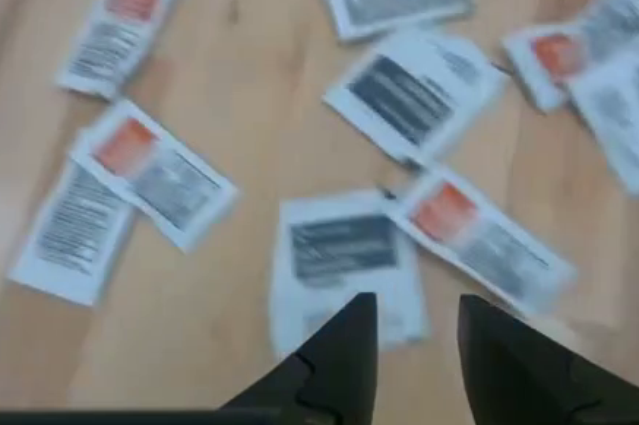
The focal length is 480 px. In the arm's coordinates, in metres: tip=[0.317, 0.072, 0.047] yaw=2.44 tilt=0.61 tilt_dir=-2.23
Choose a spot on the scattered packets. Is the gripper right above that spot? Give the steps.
Scattered packets: at (345, 265)
Spot straight below the gripper: (410, 326)
Offset right in the image: about -0.023 m
Offset up in the image: about 0.021 m
Image right, in the arm's axes = (cos(yaw), sin(yaw)) = (cos(2.44), sin(2.44)) = (-0.764, 0.645)
Image up, in the arm's axes = (-sin(yaw), cos(yaw)) = (-0.645, -0.764)
Move = offset right * image right + offset up * image up = -0.023 * (-0.764, 0.645) + 0.021 * (-0.645, -0.764) = (0.004, -0.031) m
Target = tip + move = (0.317, 0.072) + (0.004, -0.031) = (0.321, 0.041) m
Distance to move = sqrt(0.004^2 + (-0.031)^2) = 0.031 m
Lined up (within 0.02 m)? 0.031 >= 0.02, so no
